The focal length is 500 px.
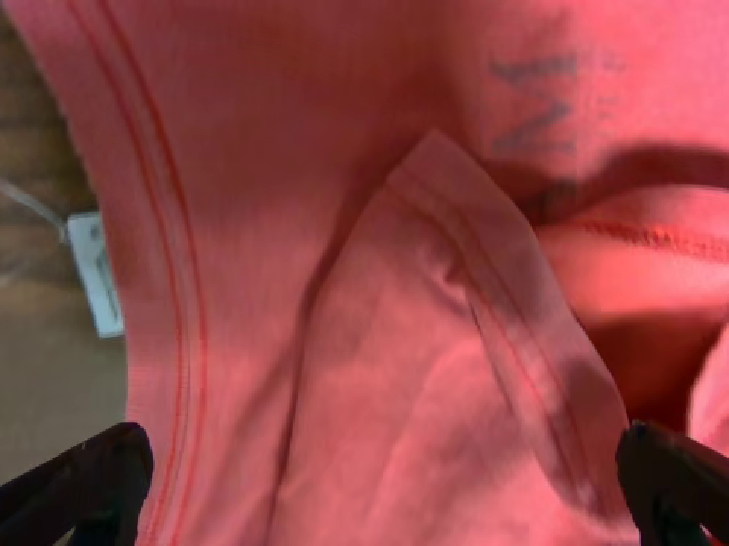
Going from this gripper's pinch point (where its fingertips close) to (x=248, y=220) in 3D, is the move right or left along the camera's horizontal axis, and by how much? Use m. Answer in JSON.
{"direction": "left", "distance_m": 0.034}

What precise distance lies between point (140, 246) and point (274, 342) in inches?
1.71

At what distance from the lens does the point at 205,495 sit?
148mm

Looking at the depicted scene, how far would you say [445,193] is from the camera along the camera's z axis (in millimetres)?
126

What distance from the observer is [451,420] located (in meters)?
0.14

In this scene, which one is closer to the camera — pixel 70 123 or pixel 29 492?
pixel 29 492

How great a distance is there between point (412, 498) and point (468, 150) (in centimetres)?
9.9

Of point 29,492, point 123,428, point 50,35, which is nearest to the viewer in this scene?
point 29,492

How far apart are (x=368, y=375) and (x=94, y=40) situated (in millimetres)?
109

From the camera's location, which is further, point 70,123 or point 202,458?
point 202,458

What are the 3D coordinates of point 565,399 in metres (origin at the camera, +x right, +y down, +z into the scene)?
(0.050, 0.032, 0.121)

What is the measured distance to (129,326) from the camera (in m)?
0.14

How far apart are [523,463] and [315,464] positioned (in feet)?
0.19

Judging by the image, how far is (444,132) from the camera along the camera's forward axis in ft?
0.43

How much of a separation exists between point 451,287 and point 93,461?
8.6 centimetres

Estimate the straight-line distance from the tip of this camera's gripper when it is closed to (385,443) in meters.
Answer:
0.05

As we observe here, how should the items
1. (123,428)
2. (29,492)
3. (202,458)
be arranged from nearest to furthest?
(29,492) → (123,428) → (202,458)

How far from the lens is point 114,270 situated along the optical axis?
0.13 meters

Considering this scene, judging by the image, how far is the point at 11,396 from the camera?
0.450ft

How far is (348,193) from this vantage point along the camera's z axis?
0.439 ft

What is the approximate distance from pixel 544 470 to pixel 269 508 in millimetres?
79

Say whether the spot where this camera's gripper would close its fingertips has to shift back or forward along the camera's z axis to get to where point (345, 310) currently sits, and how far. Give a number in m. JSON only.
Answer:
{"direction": "forward", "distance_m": 0.041}

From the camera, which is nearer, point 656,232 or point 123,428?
point 123,428

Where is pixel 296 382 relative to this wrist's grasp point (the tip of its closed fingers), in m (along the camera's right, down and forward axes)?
(-0.022, -0.003, 0.046)

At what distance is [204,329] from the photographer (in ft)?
0.45

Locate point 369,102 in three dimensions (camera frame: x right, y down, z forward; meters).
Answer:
(0.002, -0.045, 0.130)

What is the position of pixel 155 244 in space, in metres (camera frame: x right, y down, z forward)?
(-0.055, -0.007, 0.132)
